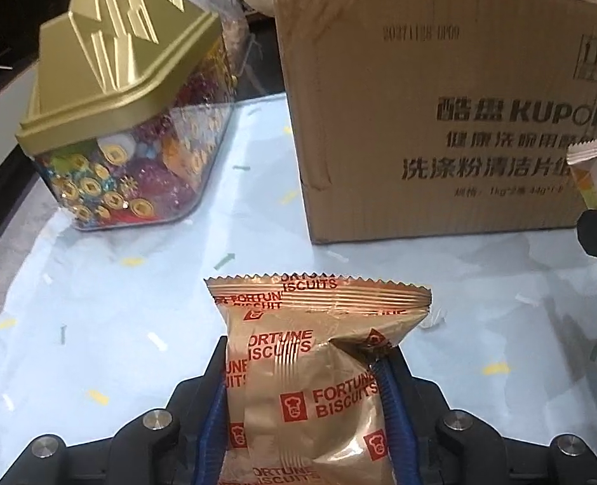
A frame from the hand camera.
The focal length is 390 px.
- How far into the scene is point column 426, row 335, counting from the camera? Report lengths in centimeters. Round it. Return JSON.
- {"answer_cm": 19}
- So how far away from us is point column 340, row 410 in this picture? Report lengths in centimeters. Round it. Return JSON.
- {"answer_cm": 9}
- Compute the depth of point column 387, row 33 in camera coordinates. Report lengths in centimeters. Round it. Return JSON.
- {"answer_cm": 14}
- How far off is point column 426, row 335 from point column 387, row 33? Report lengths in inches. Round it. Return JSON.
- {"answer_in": 6}
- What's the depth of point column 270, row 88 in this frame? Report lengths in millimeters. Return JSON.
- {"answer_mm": 417}
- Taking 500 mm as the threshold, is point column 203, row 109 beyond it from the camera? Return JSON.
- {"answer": false}
